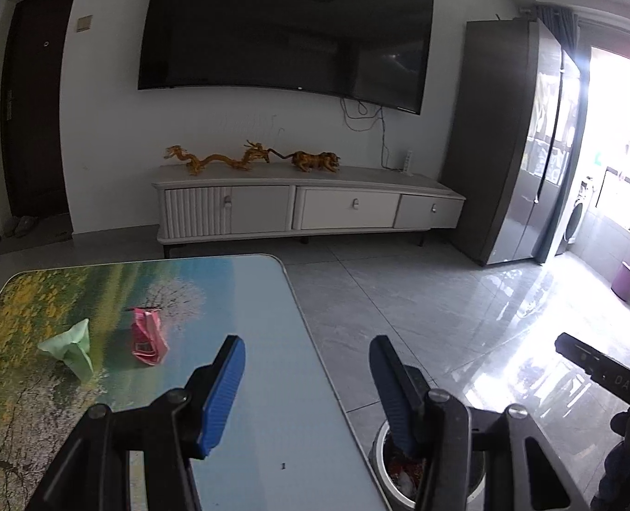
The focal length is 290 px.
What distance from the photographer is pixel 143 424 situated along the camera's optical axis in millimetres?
57

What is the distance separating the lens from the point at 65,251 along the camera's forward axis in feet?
3.762

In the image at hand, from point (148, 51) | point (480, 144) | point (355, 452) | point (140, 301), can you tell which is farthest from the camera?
point (480, 144)

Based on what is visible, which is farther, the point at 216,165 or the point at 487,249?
the point at 487,249

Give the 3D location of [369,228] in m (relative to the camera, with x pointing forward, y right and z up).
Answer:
(1.554, 0.303, 0.150)

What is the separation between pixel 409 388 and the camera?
3.16 inches

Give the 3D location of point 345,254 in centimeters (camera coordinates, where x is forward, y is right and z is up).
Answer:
(153.8, 16.3, 0.5)

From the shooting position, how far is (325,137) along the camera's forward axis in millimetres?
1488

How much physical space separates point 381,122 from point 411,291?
1016mm

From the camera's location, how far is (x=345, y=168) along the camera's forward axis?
1.580m

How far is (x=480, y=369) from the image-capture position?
0.911 m

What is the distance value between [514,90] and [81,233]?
2692 millimetres

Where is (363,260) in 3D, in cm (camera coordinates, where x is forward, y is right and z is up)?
(151.0, 25.8, -2.7)

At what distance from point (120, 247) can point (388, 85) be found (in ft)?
5.637

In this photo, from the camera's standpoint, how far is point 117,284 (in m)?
0.378

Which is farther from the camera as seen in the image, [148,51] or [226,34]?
[226,34]

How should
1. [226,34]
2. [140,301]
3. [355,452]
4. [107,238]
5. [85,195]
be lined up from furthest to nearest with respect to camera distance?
1. [107,238]
2. [85,195]
3. [226,34]
4. [140,301]
5. [355,452]

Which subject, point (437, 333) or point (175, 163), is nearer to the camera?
point (437, 333)

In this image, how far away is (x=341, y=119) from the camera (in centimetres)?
147.2

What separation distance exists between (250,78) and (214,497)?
144.4 cm

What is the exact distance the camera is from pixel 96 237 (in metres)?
1.235

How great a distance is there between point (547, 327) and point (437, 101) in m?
1.595

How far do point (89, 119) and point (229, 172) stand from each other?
0.824 metres
